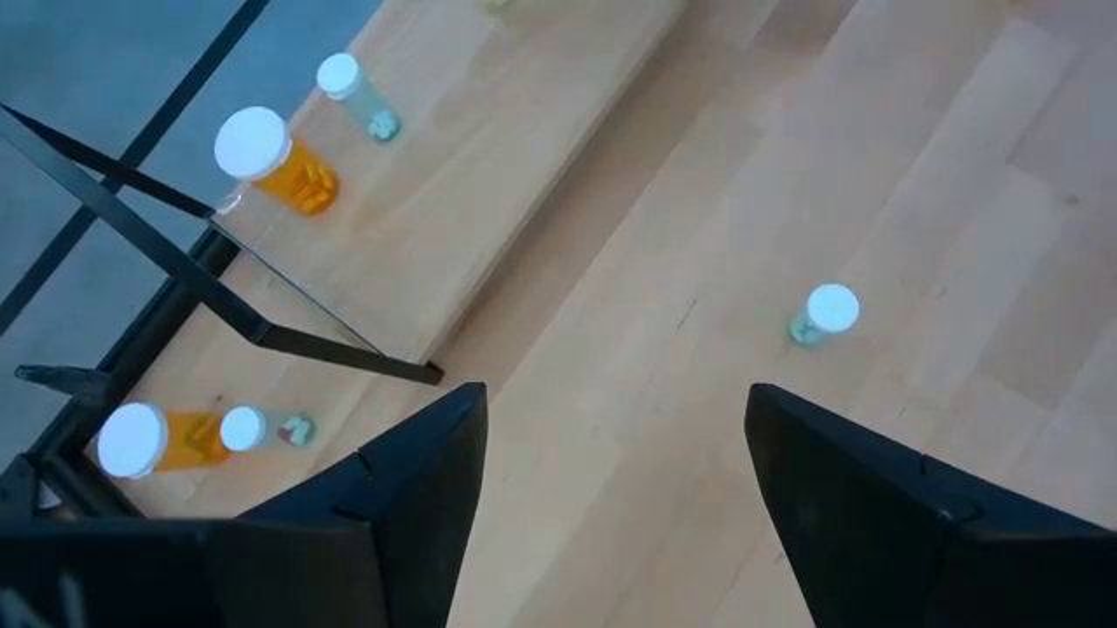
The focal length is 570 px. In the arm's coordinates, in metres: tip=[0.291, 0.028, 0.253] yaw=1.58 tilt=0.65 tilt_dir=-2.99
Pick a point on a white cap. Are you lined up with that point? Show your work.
White cap: at (133, 430)
Spot straight below the gripper: (629, 467)
Gap right in the picture: about -0.304 m
Gap up in the picture: about 0.023 m
Picture right, in the arm's axes = (cos(yaw), sin(yaw)) = (cos(1.58), sin(1.58)) = (-0.009, 1.000)
Picture up, in the arm's axes = (-sin(yaw), cos(yaw)) = (-1.000, -0.009)
Move = gap right * picture right + gap up * picture up = -0.304 * (-0.009, 1.000) + 0.023 * (-1.000, -0.009) = (-0.020, -0.304) m
Goal = tip + move = (0.291, 0.028) + (-0.020, -0.304) = (0.271, -0.276) m
Length of the move = sqrt((-0.020)^2 + (-0.304)^2) = 0.305 m
Lined up (within 0.02 m)? 0.305 >= 0.02, so no
